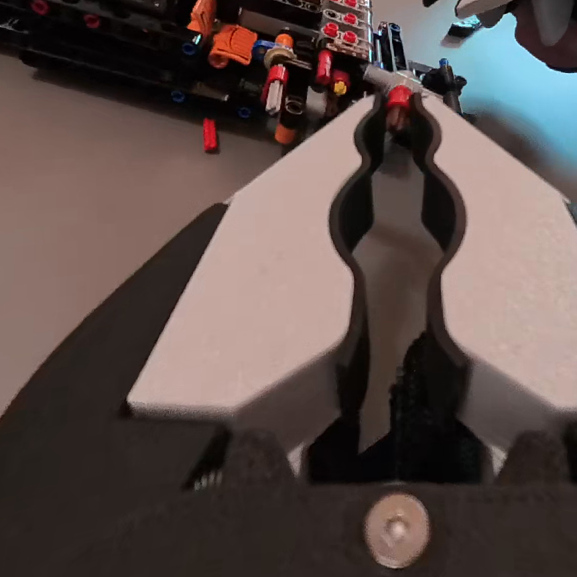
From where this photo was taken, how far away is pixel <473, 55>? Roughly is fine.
It's roughly 30cm from the lens.

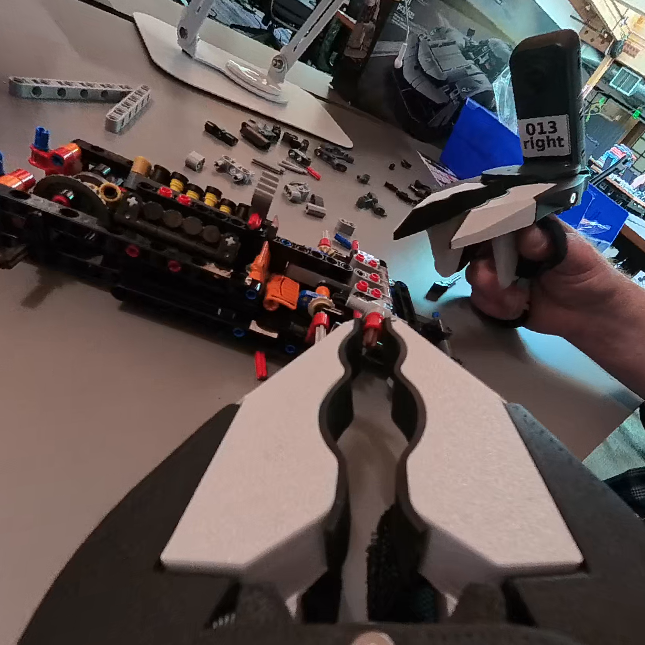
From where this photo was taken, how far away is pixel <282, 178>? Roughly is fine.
It's roughly 38cm from the lens.

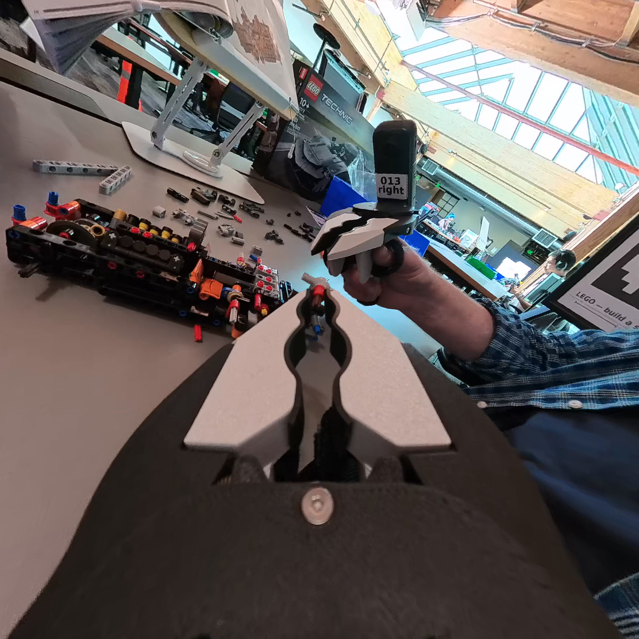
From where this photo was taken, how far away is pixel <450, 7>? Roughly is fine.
It's roughly 362cm from the lens.

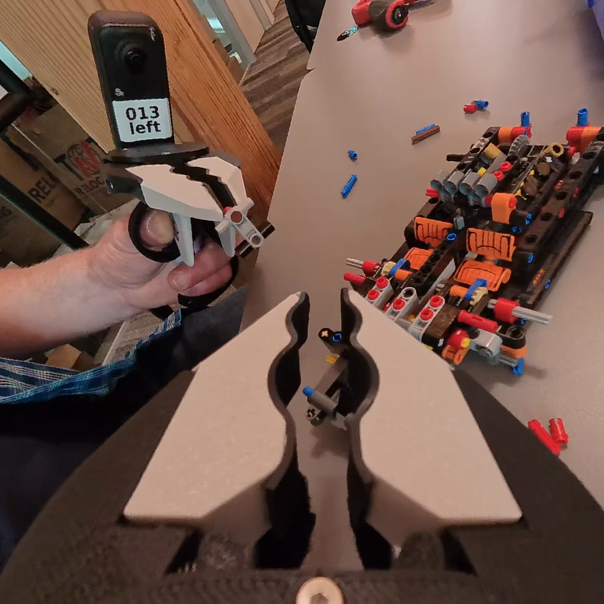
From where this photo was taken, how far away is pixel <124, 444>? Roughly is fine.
It's roughly 8cm from the lens.

